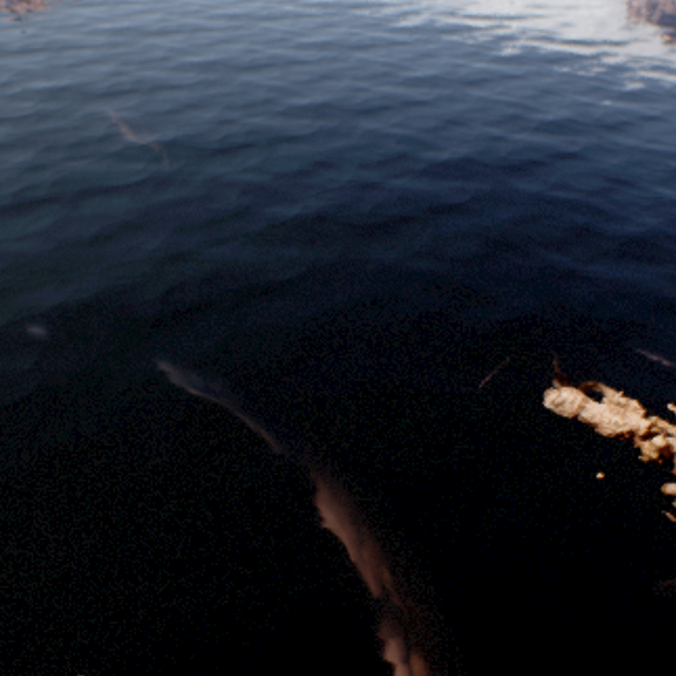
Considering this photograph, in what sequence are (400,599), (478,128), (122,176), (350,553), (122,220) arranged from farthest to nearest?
(478,128) > (122,176) > (122,220) > (350,553) > (400,599)

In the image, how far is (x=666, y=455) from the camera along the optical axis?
33334 mm

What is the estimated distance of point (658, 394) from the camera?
3839cm

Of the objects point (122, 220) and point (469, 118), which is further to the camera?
point (469, 118)

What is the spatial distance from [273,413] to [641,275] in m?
31.2

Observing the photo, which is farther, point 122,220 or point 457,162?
point 457,162

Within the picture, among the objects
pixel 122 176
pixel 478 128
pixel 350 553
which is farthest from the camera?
pixel 478 128

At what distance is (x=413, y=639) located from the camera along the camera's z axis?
25.3 meters

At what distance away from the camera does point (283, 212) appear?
181 feet

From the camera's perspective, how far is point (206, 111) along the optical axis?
73906 millimetres

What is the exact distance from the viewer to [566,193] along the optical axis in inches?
2428

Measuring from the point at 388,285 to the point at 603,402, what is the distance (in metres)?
16.7

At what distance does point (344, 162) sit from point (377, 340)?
93.8 ft

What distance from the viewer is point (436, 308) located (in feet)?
147

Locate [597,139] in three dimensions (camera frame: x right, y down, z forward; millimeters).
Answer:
(28617, -21642, 74331)

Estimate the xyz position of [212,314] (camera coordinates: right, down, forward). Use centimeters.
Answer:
(-786, -133, 4298)

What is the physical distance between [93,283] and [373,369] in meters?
19.9

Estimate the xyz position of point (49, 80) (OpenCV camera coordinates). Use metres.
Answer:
(-32.20, -28.54, 79.31)

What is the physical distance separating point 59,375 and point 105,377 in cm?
246

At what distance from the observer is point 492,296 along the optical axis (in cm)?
4643

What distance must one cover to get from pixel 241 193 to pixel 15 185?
18056 millimetres

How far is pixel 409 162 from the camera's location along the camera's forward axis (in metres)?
65.7

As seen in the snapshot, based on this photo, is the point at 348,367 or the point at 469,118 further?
the point at 469,118
